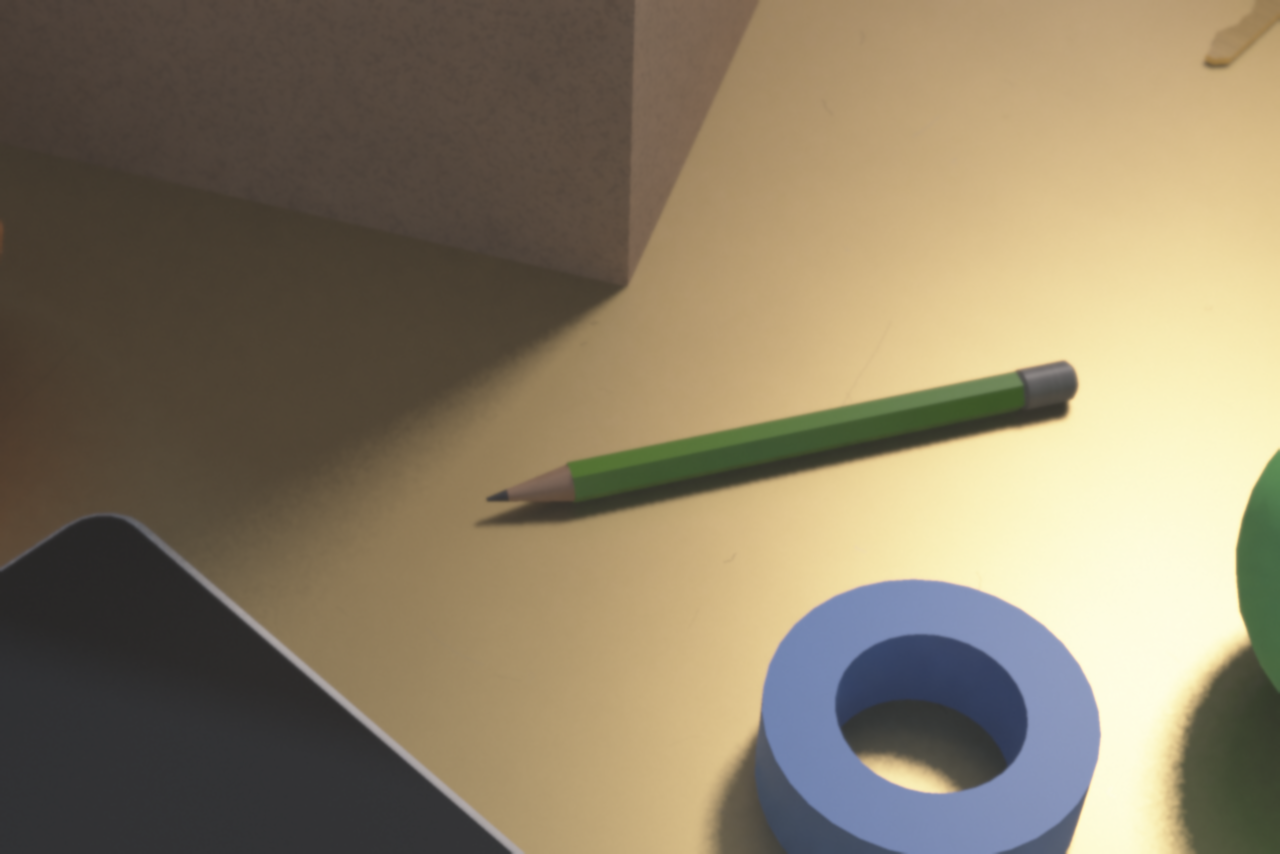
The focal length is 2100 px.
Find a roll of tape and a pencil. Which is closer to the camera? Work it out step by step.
Roll of tape: at (943, 666), depth ≈ 36.5 cm
Pencil: at (799, 435), depth ≈ 40.7 cm
Compare the depths: 36.5 < 40.7
Closer to the camera: roll of tape
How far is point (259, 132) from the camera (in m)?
0.445
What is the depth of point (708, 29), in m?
0.463
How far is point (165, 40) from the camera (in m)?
0.434
